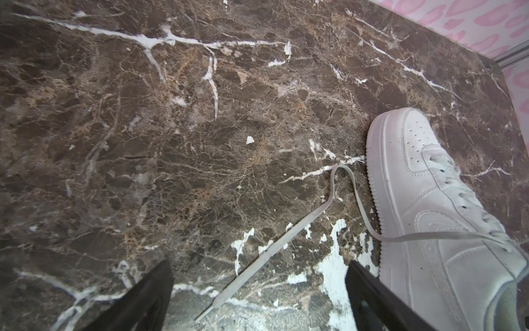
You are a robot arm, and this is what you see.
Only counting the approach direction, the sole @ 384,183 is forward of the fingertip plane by 14.0cm.
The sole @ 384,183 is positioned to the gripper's right.
